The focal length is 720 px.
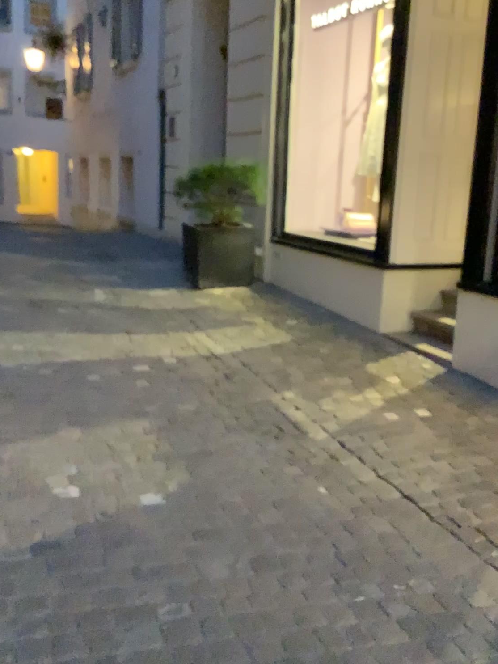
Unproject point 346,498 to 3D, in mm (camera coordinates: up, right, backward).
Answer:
(-702, 410, -3033)

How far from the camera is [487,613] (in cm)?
236

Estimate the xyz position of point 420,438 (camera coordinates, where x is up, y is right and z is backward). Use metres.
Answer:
(-0.55, 0.89, -3.71)

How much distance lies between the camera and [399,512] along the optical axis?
2959mm

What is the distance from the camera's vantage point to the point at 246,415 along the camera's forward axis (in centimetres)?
388

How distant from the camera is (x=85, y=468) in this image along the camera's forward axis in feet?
9.83

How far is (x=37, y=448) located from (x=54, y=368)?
1.19m

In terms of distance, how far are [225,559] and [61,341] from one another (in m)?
2.78

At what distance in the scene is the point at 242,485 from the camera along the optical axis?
3040mm

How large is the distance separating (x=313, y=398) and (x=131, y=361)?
1190 mm

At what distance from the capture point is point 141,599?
7.19 feet

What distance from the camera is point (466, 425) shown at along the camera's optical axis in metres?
3.87

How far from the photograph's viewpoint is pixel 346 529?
2783mm

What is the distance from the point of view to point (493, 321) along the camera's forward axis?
4407 mm

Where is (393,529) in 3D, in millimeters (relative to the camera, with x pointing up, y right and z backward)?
(-771, 565, -2822)
